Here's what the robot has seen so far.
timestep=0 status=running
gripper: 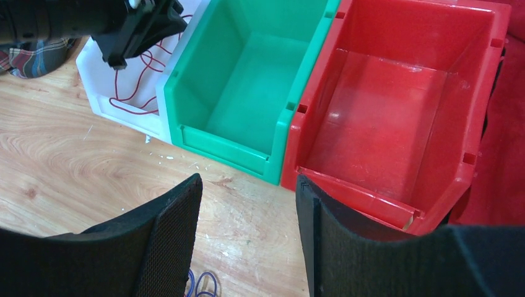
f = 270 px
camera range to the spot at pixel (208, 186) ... 28.7cm
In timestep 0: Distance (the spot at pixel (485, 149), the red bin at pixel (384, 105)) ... 9.0cm
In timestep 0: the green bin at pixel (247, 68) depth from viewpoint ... 31.6cm
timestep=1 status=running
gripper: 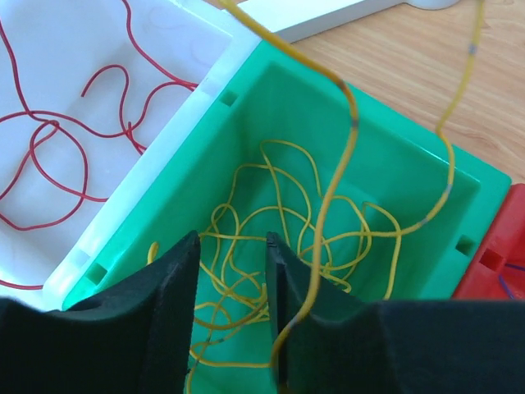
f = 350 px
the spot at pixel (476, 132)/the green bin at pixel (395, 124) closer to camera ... the green bin at pixel (395, 124)
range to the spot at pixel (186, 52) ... 18.2cm
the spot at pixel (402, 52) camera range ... 24.4cm
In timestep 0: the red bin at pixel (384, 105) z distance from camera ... 26.6cm
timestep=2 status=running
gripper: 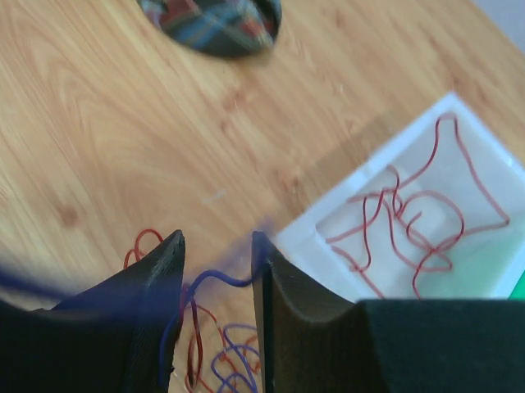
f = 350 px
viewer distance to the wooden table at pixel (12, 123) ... 23.9cm
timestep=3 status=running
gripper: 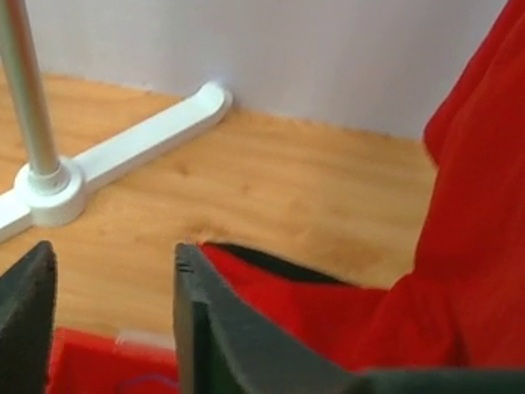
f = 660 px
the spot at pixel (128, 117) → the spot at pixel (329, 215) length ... 20.3cm
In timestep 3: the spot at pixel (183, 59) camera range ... 59.3cm
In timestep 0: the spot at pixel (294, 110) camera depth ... 20.4cm
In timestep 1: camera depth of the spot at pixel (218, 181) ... 18.7cm
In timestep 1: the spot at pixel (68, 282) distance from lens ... 13.3cm
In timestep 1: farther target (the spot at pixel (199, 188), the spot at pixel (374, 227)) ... the spot at pixel (374, 227)
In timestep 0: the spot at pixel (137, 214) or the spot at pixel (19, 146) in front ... the spot at pixel (137, 214)
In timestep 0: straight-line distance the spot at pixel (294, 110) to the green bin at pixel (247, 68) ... 13.6cm
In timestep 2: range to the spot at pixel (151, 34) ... 30.8cm
